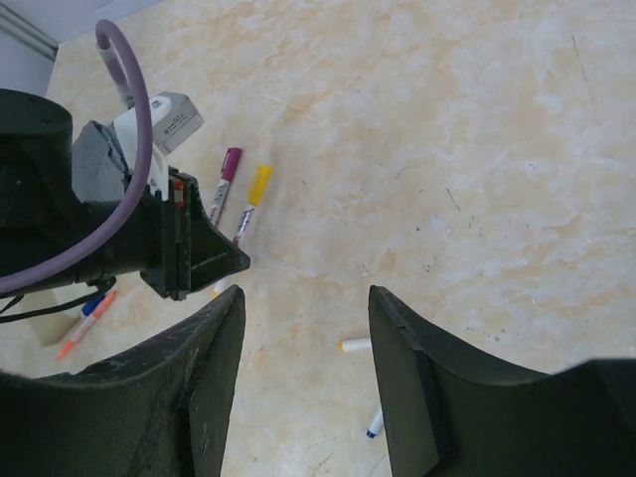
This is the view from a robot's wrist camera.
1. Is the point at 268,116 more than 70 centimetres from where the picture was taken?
No
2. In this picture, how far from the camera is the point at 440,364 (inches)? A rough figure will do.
3 inches
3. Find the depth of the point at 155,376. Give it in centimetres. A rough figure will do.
7 centimetres
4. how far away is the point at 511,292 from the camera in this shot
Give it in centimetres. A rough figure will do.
30 centimetres
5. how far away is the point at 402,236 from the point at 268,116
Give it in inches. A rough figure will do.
9 inches
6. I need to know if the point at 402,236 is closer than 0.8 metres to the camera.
Yes
